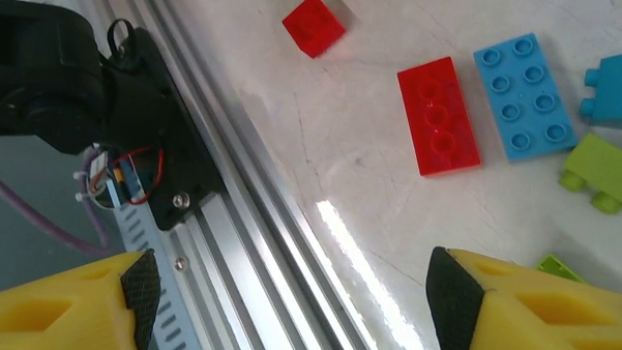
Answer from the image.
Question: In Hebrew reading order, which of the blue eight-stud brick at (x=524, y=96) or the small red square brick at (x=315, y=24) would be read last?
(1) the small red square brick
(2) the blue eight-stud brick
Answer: 1

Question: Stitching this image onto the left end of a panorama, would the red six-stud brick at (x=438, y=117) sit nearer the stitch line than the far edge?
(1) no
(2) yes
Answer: 2

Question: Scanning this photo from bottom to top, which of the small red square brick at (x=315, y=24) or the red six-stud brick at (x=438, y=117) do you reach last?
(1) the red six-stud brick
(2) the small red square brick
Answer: 2

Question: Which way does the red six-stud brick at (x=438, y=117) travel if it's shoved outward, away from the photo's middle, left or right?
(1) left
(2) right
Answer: 2

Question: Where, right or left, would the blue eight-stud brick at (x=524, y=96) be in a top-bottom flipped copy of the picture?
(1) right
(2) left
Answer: 1

